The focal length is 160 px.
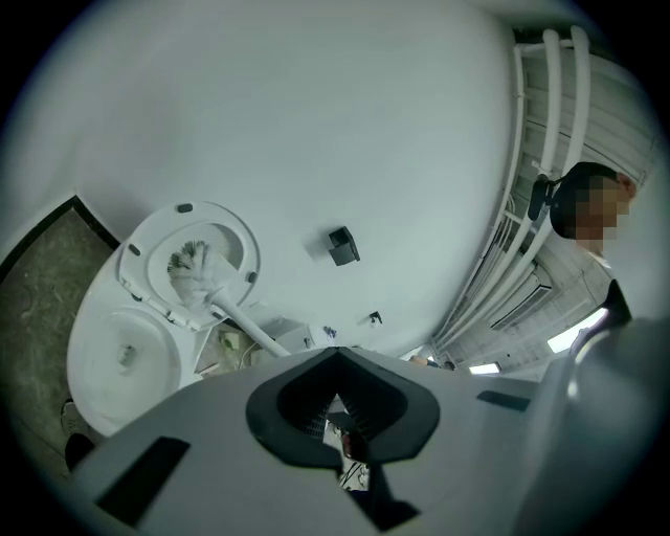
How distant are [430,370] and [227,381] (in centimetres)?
10.8

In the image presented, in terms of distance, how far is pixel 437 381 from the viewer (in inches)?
2.39

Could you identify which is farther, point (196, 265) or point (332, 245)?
point (332, 245)

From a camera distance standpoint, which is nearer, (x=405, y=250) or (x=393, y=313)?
(x=405, y=250)

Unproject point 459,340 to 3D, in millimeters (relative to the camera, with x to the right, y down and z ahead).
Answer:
(2943, 1672, 2999)

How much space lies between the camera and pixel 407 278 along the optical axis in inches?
53.14

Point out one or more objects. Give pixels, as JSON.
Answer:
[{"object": "person", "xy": [595, 207]}]

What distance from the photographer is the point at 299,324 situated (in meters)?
1.326

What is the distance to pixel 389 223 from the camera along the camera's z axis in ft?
2.905

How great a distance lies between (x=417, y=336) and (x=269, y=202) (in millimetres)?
3695

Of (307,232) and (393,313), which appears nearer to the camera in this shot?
(307,232)

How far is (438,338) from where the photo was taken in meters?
3.628

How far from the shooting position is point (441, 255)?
50.40 inches

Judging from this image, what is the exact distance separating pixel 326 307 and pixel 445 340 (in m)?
3.924

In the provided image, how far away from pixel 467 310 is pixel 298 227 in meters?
3.002

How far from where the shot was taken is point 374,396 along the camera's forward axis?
0.068 meters

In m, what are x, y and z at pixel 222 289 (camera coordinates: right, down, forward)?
(-0.128, 0.022, 0.159)

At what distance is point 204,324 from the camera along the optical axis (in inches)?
17.77
